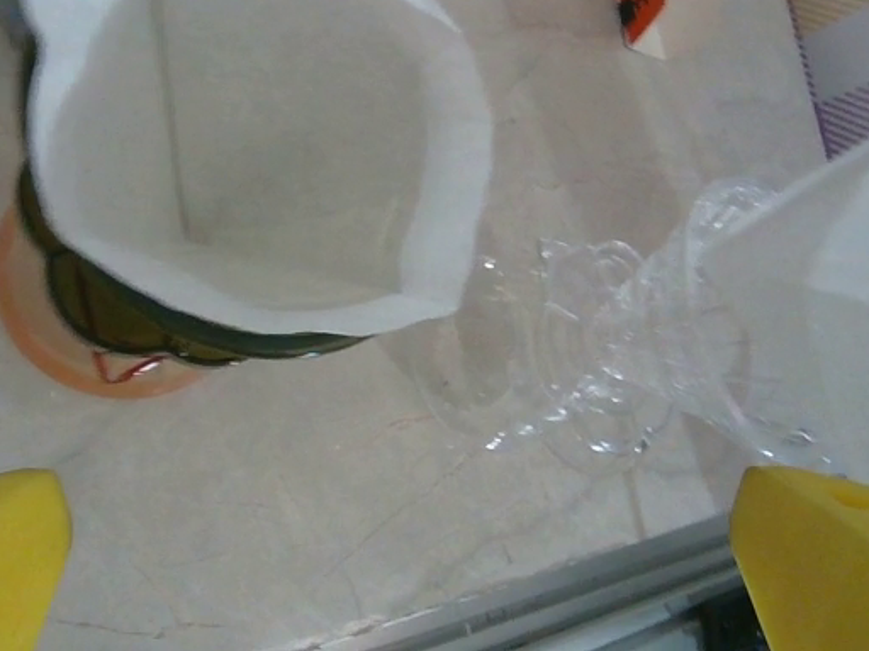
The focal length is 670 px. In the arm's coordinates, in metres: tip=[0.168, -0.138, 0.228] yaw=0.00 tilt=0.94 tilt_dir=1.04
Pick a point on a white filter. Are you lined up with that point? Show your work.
White filter: at (258, 134)
Spot straight below the gripper: (86, 483)
Error right in the picture ≈ 0.009 m
Error up in the picture ≈ 0.096 m
Picture right, in the arm's axes = (cos(yaw), sin(yaw)) = (cos(0.00), sin(0.00)) = (1.000, 0.000)
Picture up, in the arm's axes = (-sin(yaw), cos(yaw)) = (0.000, 1.000)
Move = error right * picture right + error up * picture up = 0.009 * (1.000, 0.000) + 0.096 * (0.000, 1.000) = (0.009, 0.096) m
Target = tip + move = (0.168, -0.138) + (0.009, 0.096) = (0.177, -0.042) m
Length of the move = sqrt(0.009^2 + 0.096^2) = 0.096 m
Lined up (within 0.02 m)? 0.096 >= 0.02, so no
